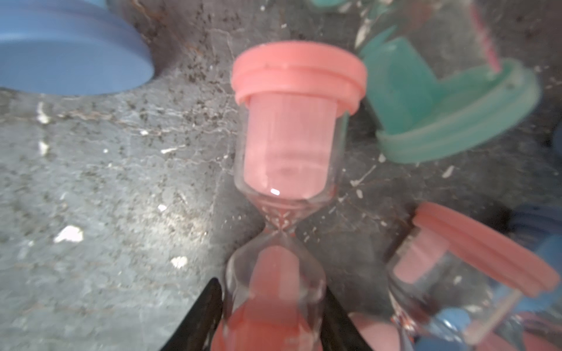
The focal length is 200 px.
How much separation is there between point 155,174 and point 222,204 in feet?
0.109

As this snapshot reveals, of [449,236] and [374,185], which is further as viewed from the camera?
[374,185]

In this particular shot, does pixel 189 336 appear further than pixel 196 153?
No

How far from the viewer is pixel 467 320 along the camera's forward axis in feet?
0.255

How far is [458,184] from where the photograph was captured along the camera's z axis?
0.103 m

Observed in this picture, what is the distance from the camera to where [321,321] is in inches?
2.97

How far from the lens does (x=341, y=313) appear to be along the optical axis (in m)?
0.069

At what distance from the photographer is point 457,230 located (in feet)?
0.251

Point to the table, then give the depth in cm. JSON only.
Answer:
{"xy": [106, 182], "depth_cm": 9.1}

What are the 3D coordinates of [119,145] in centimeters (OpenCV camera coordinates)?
(-6.9, -1.3, 8.8)

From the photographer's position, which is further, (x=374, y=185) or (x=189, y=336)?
(x=374, y=185)

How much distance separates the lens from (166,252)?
99mm

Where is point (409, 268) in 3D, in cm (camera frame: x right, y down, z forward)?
(6.5, 4.1, 9.3)

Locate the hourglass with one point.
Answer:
(289, 137)

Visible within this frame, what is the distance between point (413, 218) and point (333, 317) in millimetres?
65

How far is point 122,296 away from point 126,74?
10.0cm

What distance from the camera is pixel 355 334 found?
2.40 inches

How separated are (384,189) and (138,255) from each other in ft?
0.420

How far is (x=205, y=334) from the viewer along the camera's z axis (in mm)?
72
